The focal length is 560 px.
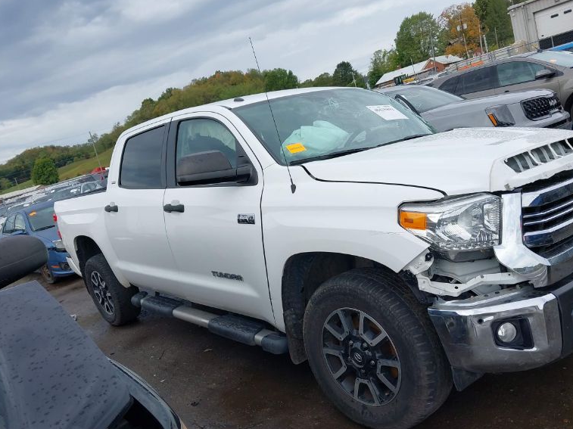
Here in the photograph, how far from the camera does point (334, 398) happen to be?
10.4 feet

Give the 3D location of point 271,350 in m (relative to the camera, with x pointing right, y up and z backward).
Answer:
(-0.10, -0.86, -3.50)

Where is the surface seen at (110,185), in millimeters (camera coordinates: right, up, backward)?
(-1637, 268, -5154)

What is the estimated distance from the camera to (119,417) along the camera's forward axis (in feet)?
4.85

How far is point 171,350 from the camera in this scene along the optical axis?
5.09 meters

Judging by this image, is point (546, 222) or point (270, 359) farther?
point (270, 359)

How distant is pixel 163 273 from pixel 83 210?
161 cm

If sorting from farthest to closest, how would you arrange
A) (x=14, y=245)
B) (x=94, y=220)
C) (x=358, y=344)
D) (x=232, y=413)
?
(x=94, y=220)
(x=232, y=413)
(x=358, y=344)
(x=14, y=245)

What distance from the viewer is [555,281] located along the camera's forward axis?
2.48m

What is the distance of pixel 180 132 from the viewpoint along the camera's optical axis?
171 inches

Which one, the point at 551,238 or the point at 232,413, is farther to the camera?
the point at 232,413

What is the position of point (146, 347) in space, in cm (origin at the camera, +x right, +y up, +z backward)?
(-134, -127, -531)

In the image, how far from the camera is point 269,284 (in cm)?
342

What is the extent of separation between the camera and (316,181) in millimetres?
3107

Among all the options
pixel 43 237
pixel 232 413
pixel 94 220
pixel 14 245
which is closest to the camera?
pixel 14 245

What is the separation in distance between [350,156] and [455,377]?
137cm

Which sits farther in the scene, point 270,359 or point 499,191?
point 270,359

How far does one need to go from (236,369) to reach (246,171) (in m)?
1.74

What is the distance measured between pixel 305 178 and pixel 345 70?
8.68 feet

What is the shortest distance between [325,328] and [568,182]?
1.45 meters

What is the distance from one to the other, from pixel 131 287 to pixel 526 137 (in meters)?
4.02

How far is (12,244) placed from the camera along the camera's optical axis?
2.36 meters

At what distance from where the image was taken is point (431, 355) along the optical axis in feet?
8.67
